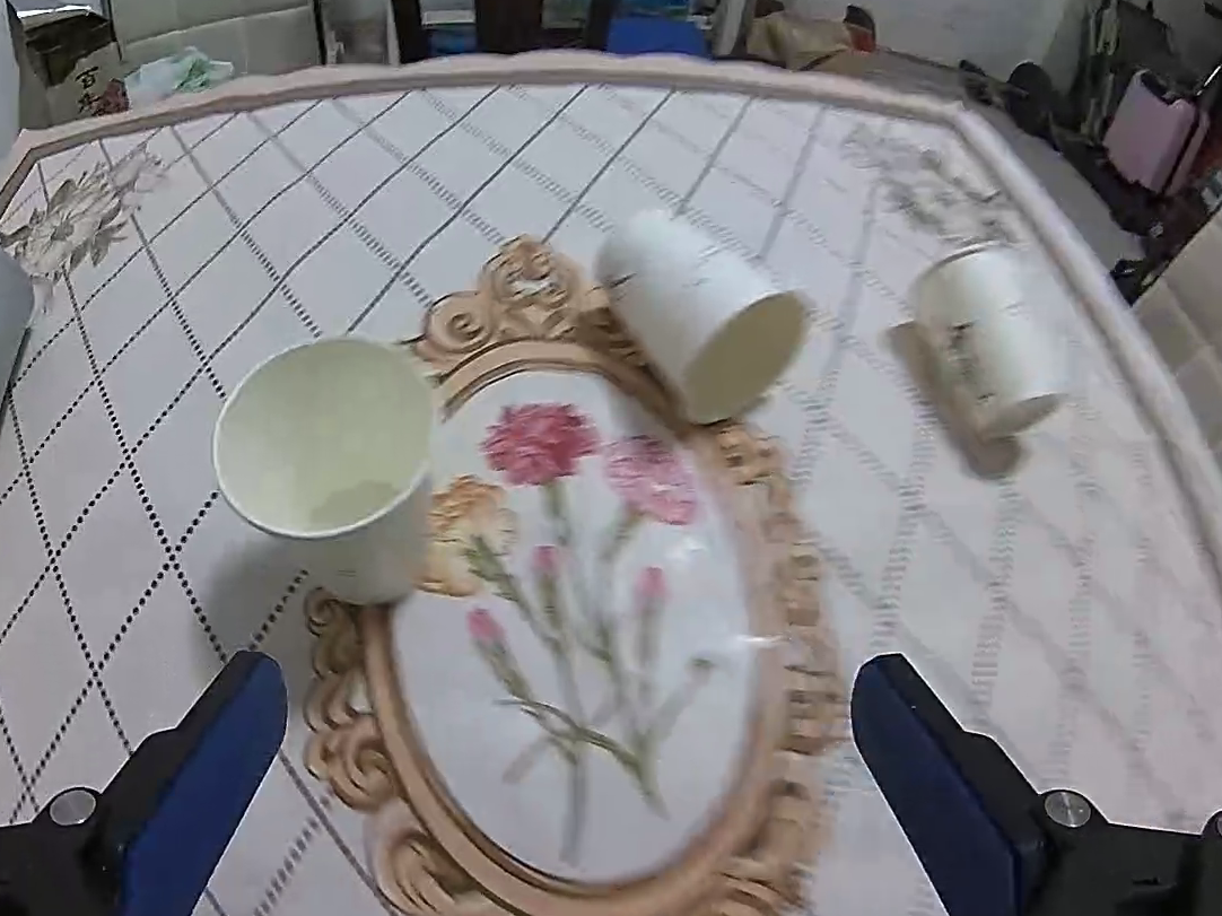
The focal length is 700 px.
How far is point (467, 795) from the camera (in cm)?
23.4
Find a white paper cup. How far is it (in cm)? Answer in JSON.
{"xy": [707, 317], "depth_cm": 28.2}
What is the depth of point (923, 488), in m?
0.32
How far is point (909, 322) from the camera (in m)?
0.39
